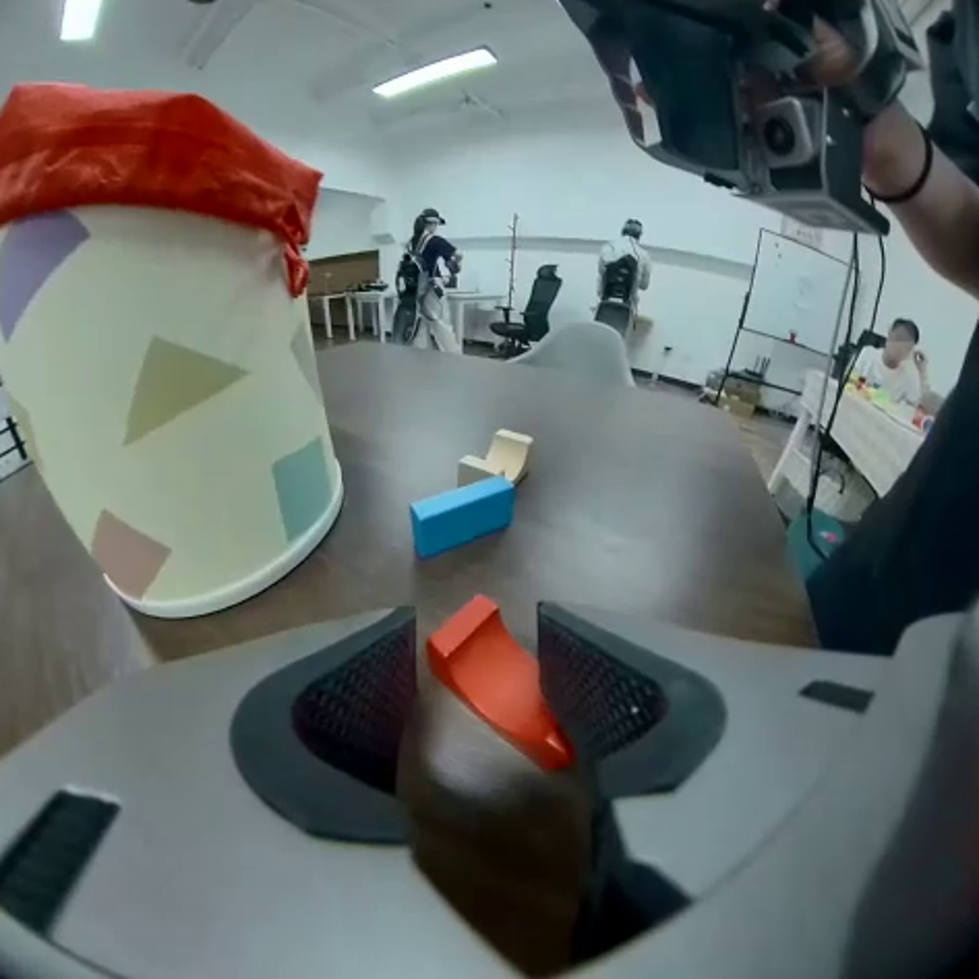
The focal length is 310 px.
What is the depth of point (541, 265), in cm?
316.7
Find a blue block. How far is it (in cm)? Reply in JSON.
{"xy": [454, 518], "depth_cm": 16.7}
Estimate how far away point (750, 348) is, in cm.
261.4
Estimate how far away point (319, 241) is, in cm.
427.5
